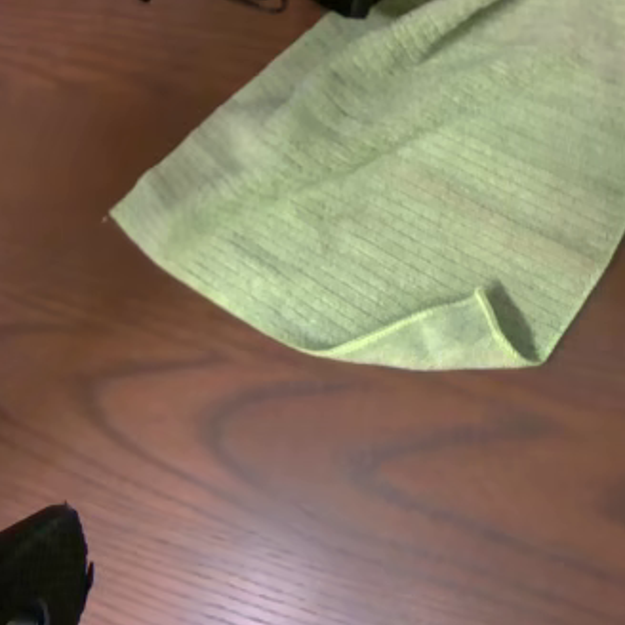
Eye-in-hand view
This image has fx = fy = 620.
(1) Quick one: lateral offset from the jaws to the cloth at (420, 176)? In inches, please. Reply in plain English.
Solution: In the left-right direction, the cloth at (420, 176) is displaced from the claw by 1.0 inches right.
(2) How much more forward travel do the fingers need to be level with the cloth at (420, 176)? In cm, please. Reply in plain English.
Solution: Looking down the gripper's axis, the fingertips are behind the cloth at (420, 176) by 30.6 centimetres.
